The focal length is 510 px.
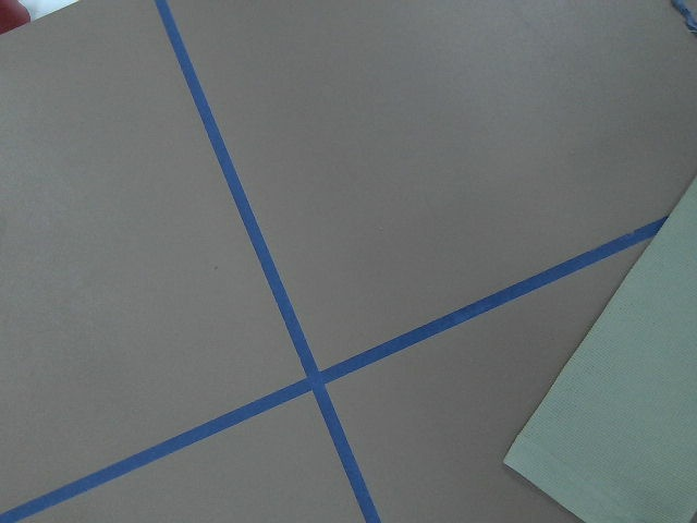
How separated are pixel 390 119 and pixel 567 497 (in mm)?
315

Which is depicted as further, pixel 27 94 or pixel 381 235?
pixel 27 94

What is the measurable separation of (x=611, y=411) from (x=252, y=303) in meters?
0.278

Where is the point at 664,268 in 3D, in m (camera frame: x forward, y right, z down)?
(0.382, 0.239, 0.003)

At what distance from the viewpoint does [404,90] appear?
42.2 cm

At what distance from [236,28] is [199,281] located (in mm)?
224

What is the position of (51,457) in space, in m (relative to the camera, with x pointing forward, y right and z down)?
(0.384, -0.227, 0.147)

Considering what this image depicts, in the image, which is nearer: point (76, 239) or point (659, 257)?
point (659, 257)

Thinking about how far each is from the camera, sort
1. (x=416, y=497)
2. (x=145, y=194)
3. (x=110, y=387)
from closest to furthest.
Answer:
(x=416, y=497) < (x=110, y=387) < (x=145, y=194)

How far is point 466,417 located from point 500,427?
25mm

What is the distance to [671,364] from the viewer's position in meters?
0.370

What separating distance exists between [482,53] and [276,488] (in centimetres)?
38.2

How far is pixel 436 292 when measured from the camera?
1.280 feet

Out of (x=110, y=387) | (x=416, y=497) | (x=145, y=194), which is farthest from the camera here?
(x=145, y=194)

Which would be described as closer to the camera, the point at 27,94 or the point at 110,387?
the point at 110,387

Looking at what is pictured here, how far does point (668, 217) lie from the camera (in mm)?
389

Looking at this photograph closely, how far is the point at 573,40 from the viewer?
422mm

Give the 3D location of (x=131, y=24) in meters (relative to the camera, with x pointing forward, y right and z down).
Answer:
(0.450, -0.194, -0.214)

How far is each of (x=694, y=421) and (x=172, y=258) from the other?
41.0 cm

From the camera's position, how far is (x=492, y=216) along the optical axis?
39.8 centimetres

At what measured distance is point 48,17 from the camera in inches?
17.99

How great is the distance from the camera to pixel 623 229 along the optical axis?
15.36 inches

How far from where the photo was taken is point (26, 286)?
41.1 cm
